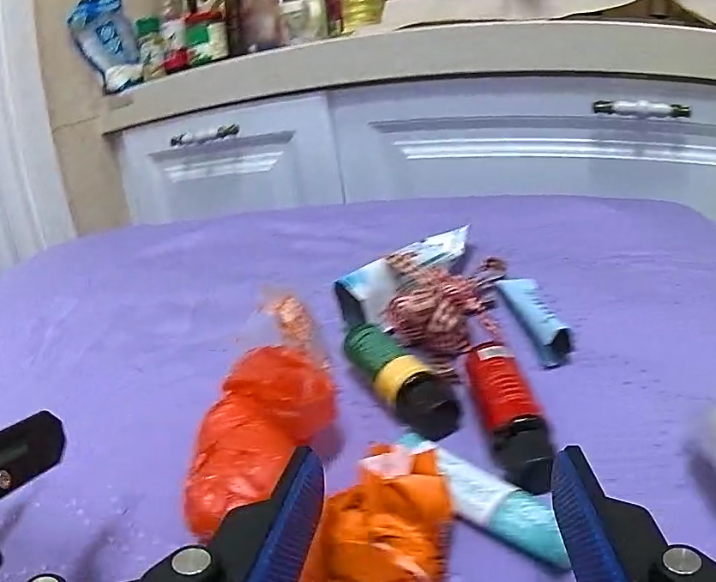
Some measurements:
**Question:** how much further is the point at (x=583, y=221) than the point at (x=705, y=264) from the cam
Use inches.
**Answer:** ~3.8 inches

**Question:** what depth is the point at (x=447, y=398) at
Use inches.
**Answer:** ~7.9 inches

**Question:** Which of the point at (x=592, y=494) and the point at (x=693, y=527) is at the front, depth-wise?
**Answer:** the point at (x=592, y=494)

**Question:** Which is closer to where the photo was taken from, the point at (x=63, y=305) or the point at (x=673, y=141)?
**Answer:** the point at (x=63, y=305)

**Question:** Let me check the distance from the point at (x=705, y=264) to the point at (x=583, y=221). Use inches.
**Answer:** ~4.6 inches

